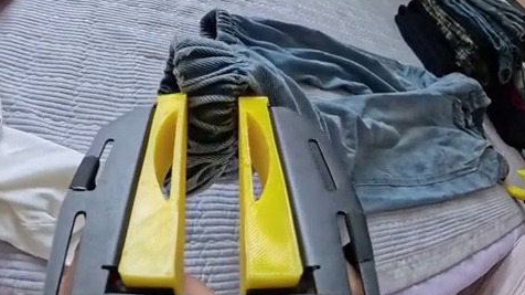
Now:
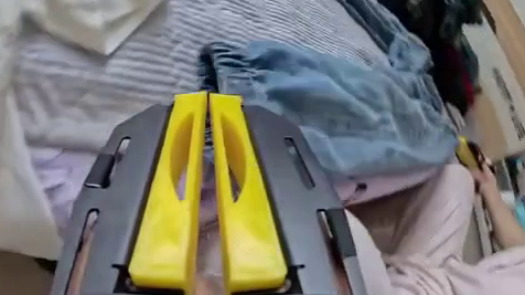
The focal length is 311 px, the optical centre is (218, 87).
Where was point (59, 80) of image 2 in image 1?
[38, 285]
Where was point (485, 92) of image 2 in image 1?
out of view
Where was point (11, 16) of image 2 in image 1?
out of view
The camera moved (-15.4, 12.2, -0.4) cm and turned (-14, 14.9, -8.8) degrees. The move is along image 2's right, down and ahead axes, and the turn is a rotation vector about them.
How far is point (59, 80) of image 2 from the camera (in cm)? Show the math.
Same point in image 1: (38, 285)
Lens distortion: too large to triangulate
Estimated depth ≈ 24.6 cm
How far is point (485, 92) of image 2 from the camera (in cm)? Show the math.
Same point in image 1: out of view, so can't triangulate
Estimated depth ≈ 149.4 cm
